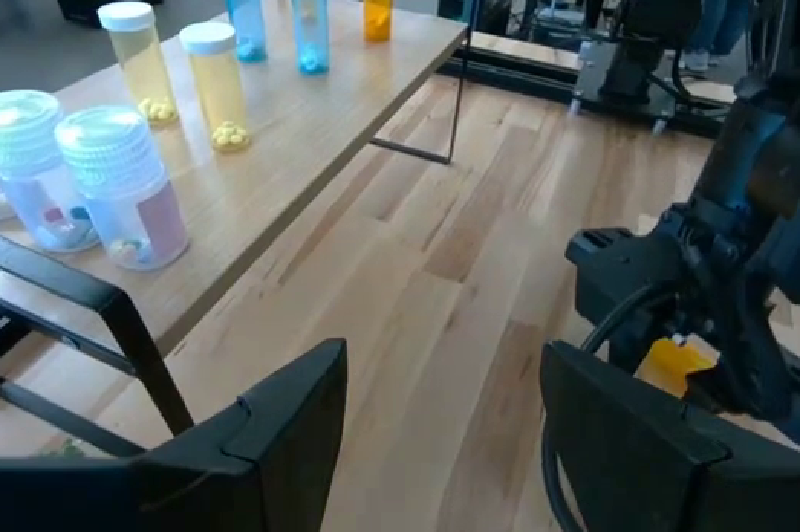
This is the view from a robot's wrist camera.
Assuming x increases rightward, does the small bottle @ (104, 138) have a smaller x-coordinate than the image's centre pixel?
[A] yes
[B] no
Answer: A
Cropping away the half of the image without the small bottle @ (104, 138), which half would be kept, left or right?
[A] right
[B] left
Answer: B
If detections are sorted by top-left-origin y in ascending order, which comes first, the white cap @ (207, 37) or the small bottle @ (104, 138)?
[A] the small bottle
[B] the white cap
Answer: B
